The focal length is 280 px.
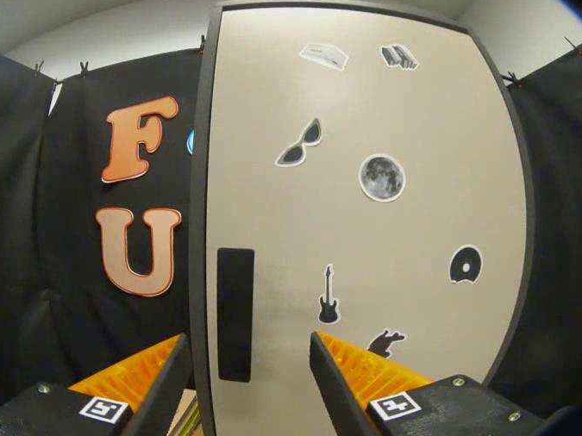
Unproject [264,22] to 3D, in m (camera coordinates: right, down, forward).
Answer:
(-0.019, -0.270, 0.262)

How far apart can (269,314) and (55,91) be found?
1.371m

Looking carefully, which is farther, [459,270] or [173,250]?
[173,250]

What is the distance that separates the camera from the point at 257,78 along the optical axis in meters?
0.255

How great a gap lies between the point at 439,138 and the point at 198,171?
0.243m

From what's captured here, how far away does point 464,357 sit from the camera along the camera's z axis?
0.234 metres

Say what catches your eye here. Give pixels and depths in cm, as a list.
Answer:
- shoe cabinet door [367, 244]: 24.3 cm
- disc [466, 264]: 24.1 cm
- moon [382, 177]: 24.7 cm
- guitar [327, 300]: 24.0 cm
- black recessed handle [235, 314]: 23.5 cm

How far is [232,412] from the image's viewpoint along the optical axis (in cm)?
23.1

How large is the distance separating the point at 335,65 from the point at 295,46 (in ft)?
0.171

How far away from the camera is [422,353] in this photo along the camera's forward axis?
0.773 ft

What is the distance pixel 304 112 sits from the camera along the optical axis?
0.251 metres

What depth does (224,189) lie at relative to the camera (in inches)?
9.70

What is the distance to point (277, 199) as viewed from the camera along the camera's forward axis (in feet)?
0.806

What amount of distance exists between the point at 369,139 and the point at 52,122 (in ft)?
3.957

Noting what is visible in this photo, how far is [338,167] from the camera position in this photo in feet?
0.812

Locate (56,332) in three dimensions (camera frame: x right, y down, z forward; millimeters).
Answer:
(-816, 481, 668)

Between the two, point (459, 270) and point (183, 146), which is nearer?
point (459, 270)
